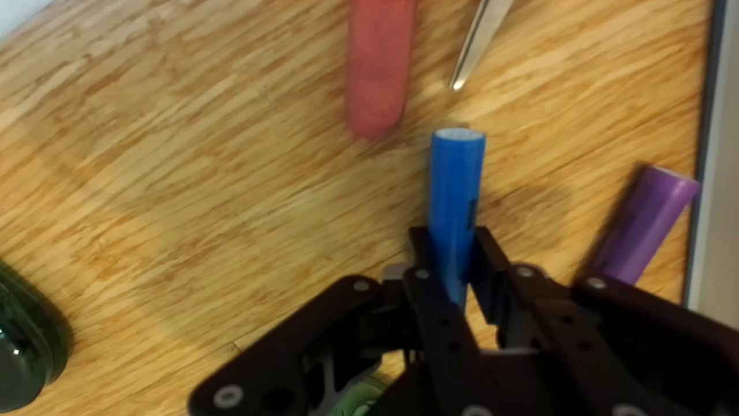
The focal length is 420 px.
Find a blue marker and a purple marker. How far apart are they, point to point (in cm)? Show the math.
Blue marker: at (456, 178), depth ≈ 14.3 cm
Purple marker: at (646, 226), depth ≈ 16.2 cm
Offset across the image ≈ 7.8 cm
Depth offset = 16.2 - 14.3 = 1.9 cm
Distance = √(offset across the image² + depth offset²) = √(7.8² + 1.9²) = 8.0 cm
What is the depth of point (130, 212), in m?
0.166
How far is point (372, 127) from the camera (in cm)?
15.3
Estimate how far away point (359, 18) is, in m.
0.140
